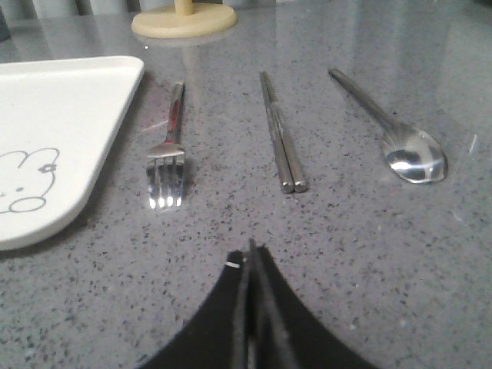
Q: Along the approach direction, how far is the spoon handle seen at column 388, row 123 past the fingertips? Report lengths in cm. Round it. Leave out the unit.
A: 18
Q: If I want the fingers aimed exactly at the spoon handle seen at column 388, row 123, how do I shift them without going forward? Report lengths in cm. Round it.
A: right: 10 / up: 1
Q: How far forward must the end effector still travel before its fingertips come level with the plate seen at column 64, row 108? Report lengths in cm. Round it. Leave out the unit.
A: 23
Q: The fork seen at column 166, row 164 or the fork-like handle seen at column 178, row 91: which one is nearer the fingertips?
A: fork
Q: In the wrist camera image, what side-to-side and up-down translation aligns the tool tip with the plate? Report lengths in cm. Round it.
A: left: 16 / up: 1
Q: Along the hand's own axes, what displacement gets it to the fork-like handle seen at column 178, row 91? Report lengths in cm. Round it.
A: left: 6 / up: 2 / forward: 25
